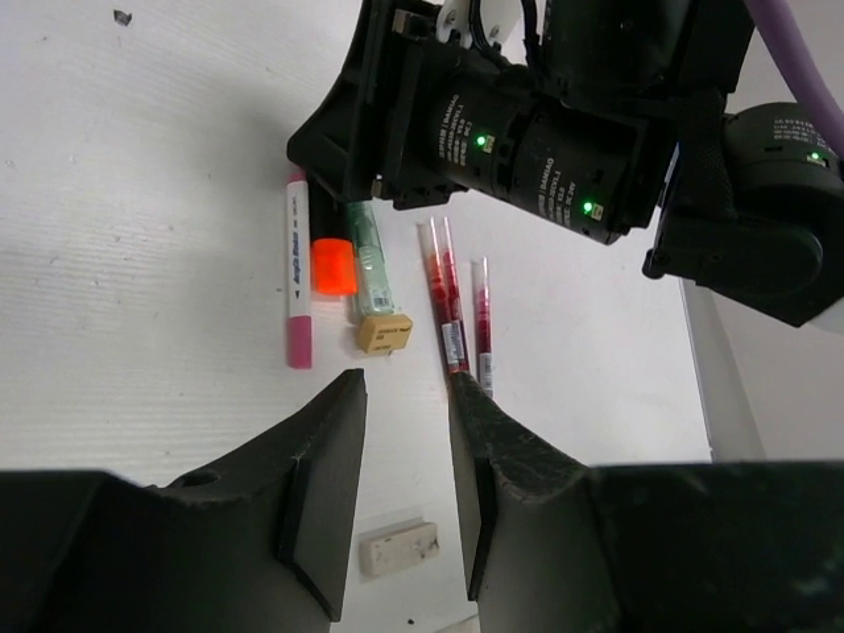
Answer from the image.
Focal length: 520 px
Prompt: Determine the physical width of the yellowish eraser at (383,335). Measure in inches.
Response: 1.3 inches

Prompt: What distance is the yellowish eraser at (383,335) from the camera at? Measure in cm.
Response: 32.8 centimeters.

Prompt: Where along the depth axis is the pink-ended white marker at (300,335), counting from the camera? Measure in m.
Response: Roughly 0.299 meters.

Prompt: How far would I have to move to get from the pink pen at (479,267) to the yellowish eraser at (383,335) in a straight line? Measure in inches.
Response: Around 5.6 inches, point to point.

